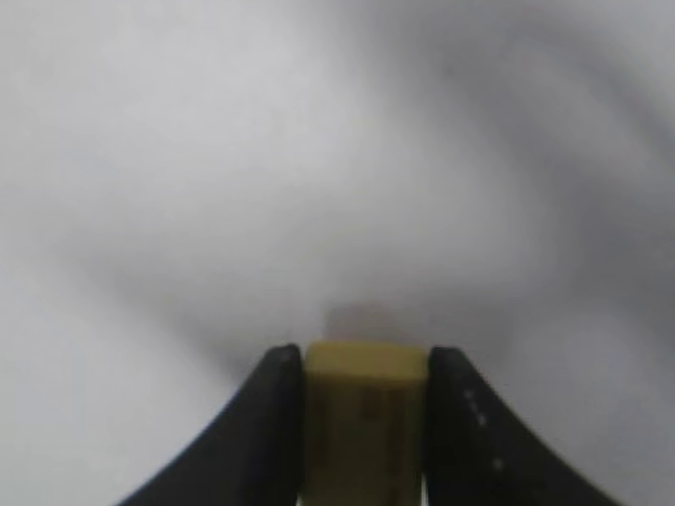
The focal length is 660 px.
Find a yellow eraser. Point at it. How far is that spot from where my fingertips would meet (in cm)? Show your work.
Where the fingertips would meet: pixel (363, 414), depth ≈ 12.0 cm
Yellow eraser: pixel (365, 385), depth ≈ 10.8 cm
Forward = object depth − fingertip depth = 10.8 − 12.0 = -1.2 cm
Right of the fingertips ≈ 0.0 cm
Down from the fingertips ≈ -0.8 cm
Distance = √(forward² + right² + down²) = √((-1.2)² + 0.0² + (-0.8)²) = 1.4 cm
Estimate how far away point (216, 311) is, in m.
0.138
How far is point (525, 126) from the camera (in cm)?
12.3
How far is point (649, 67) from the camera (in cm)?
11.8
